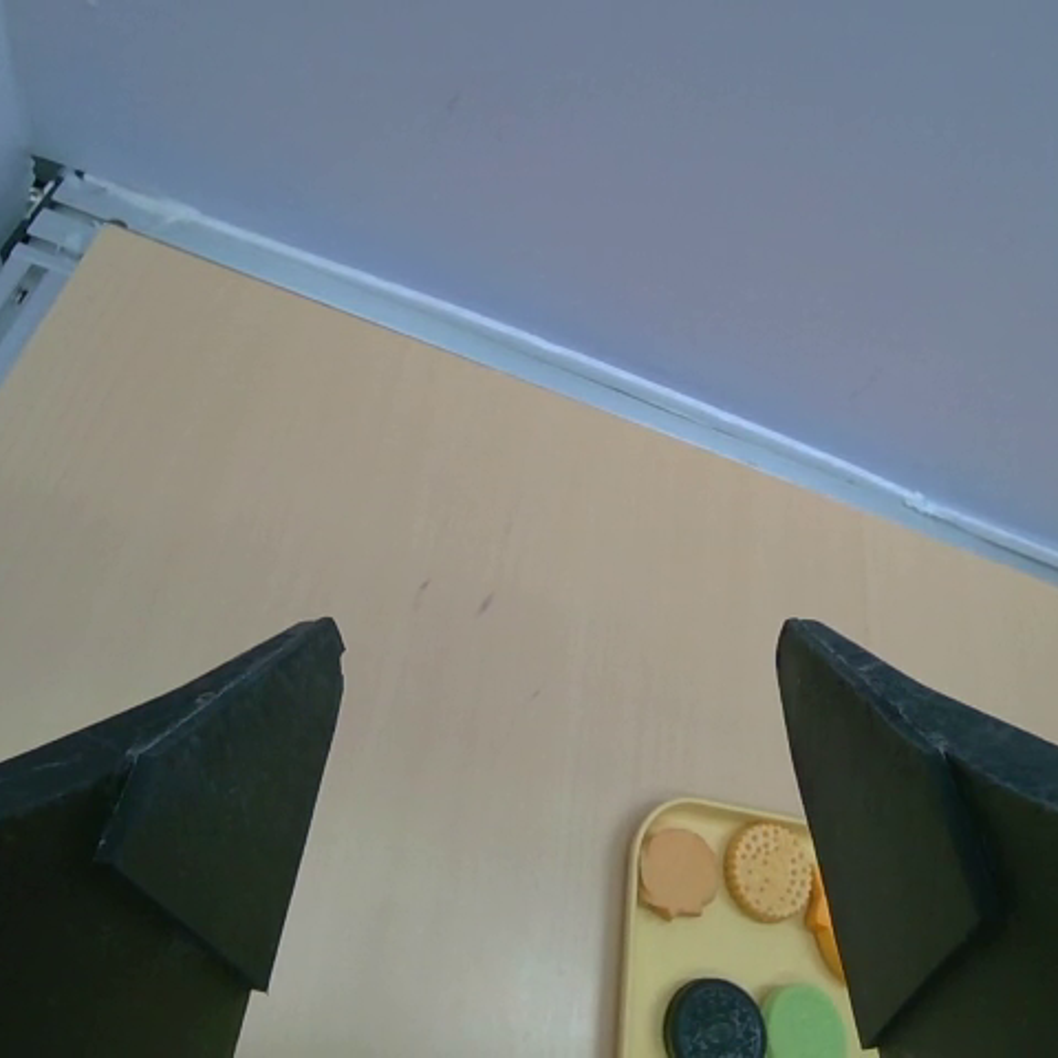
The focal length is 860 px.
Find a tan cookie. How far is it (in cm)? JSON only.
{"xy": [765, 860], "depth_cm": 44.0}
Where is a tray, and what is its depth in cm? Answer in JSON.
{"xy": [759, 957], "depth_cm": 42.3}
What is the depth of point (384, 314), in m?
0.53
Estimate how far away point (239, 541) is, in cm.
41.6
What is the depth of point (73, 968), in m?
0.07
